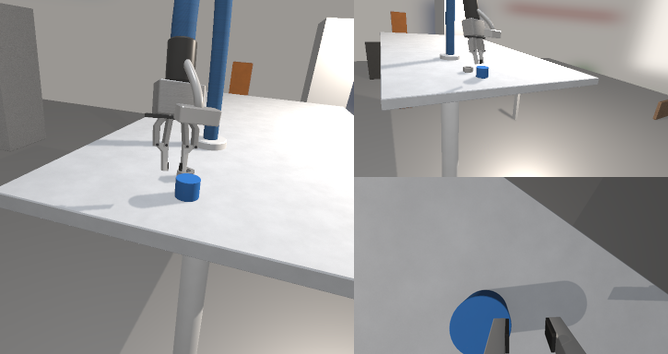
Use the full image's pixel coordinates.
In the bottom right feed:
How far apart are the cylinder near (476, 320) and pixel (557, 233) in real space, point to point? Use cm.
11.2 cm

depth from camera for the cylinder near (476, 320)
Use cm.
10.0 cm

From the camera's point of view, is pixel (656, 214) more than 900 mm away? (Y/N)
Y

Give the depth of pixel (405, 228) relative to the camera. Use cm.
13.1 cm

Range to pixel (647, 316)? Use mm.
152 mm

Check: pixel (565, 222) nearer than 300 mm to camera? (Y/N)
Y

